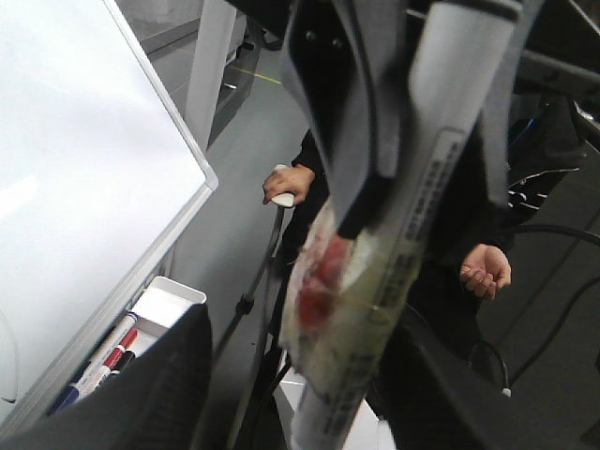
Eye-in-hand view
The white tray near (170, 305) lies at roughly 67.1 cm from the camera.
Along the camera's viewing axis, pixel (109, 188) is 45.0 cm out.
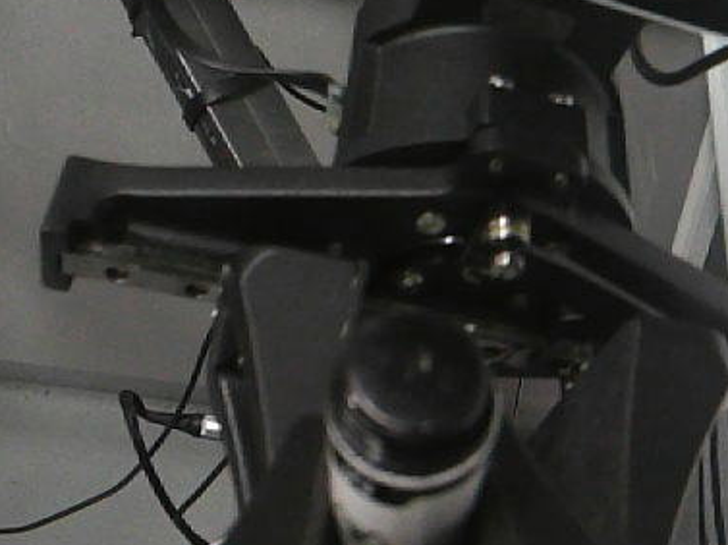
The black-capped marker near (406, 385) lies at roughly 8.0 cm from the camera.
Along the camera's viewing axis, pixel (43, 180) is 124.9 cm out.
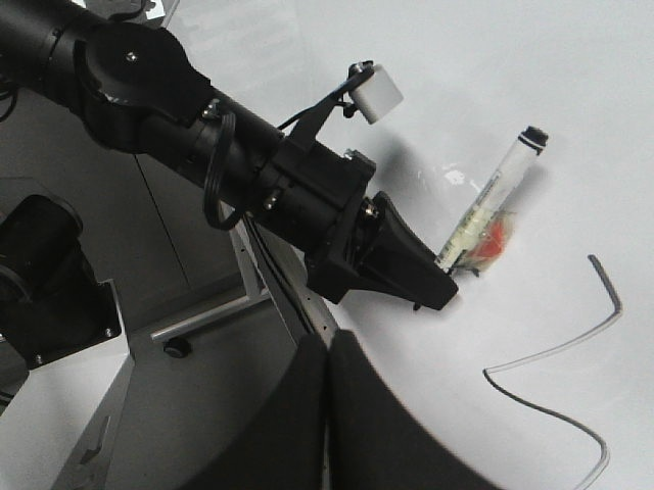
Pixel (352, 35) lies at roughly 45.5 cm from the camera.
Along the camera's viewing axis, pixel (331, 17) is 48.2 cm out.
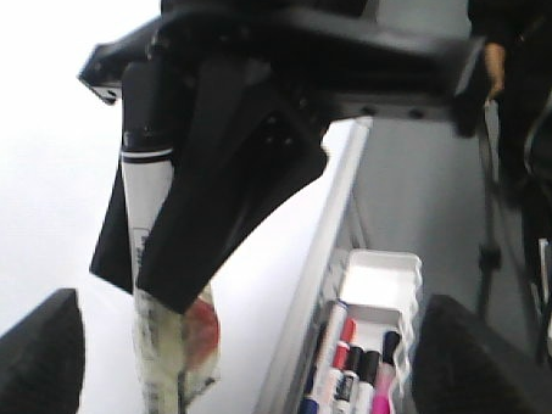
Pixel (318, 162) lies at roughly 19.0 cm from the camera.
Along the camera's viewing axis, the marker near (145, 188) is 18.5 cm out.
